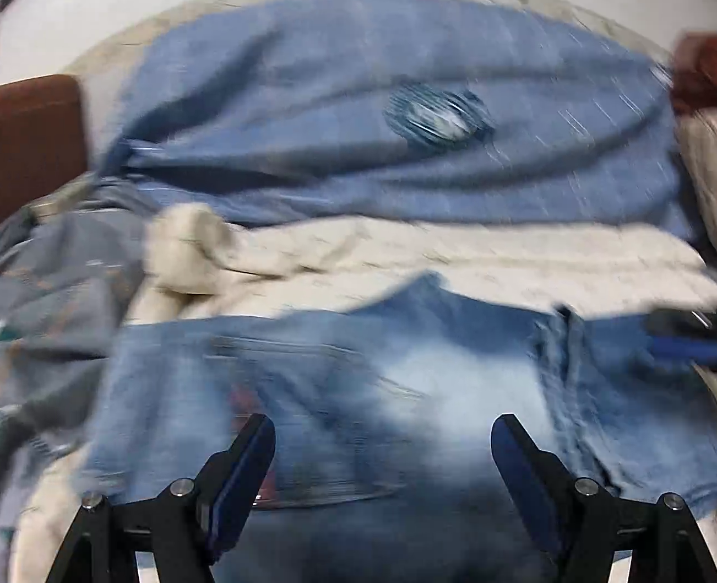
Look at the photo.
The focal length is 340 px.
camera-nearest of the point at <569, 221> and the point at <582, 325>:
the point at <582, 325>
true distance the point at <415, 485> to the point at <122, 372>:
0.201 m
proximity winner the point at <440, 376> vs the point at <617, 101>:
the point at <440, 376>
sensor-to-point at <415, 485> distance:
0.146 m
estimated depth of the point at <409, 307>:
0.261 m
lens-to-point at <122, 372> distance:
0.186 m
